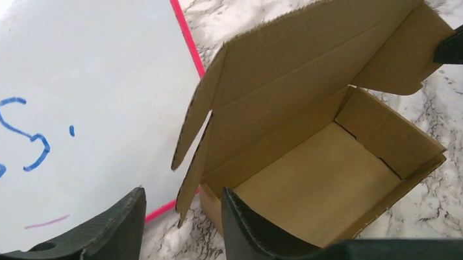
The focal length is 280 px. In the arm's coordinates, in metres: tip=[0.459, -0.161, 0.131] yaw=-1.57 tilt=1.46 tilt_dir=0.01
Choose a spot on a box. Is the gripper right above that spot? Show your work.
Box: at (308, 175)
Spot straight below the gripper: (195, 251)
Offset right in the image ≈ 0.111 m
Offset up in the image ≈ 0.070 m
Image right, in the arm's axes = (cos(yaw), sin(yaw)) = (cos(-1.57), sin(-1.57)) = (0.001, -1.000)
Image up, in the arm's axes = (-sin(yaw), cos(yaw)) = (1.000, 0.001)
Move = offset right × image right + offset up × image up = 0.111 × (0.001, -1.000) + 0.070 × (1.000, 0.001) = (0.070, -0.111) m
Target = tip + move = (0.459, -0.161) + (0.070, -0.111) = (0.529, -0.272) m
Length of the move = √(0.070² + (-0.111)²) = 0.131 m
Lined up (within 0.02 m)? 0.131 ≥ 0.02, so no
